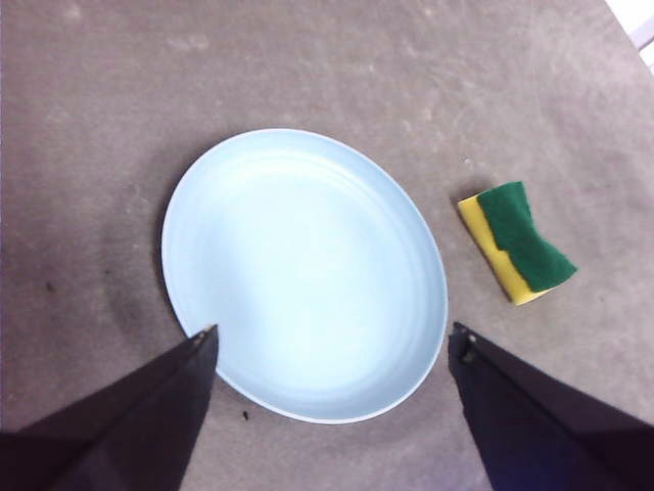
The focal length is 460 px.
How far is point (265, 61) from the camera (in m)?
0.395
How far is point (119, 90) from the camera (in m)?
0.316
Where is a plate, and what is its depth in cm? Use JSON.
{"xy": [304, 275], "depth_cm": 32.0}
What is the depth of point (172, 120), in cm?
32.7
